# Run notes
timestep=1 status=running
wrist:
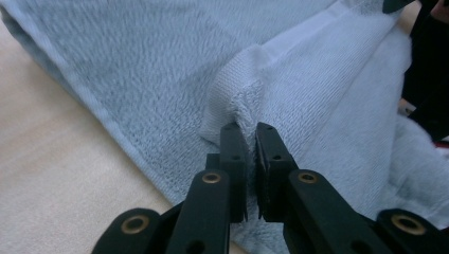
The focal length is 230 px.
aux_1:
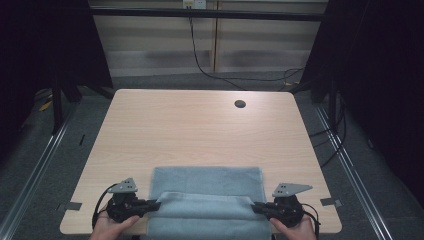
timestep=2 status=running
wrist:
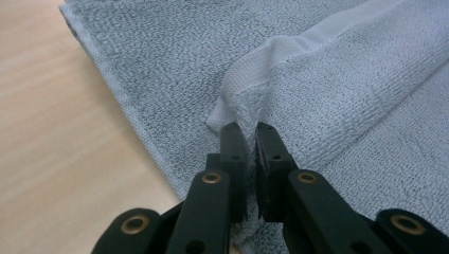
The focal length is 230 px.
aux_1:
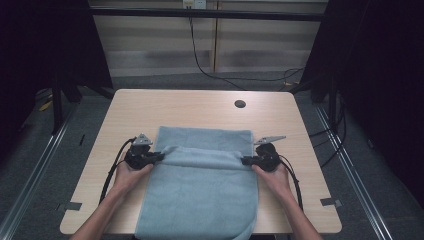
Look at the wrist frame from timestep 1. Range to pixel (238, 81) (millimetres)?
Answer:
about 112 mm
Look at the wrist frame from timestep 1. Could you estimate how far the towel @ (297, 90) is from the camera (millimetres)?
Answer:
about 141 mm
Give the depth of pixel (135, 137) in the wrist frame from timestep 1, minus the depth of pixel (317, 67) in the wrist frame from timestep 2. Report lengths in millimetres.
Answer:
-47 mm
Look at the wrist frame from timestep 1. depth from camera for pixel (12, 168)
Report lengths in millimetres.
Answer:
about 104 mm
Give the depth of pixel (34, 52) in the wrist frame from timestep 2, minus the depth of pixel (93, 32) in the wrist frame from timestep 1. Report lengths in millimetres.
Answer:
23 mm
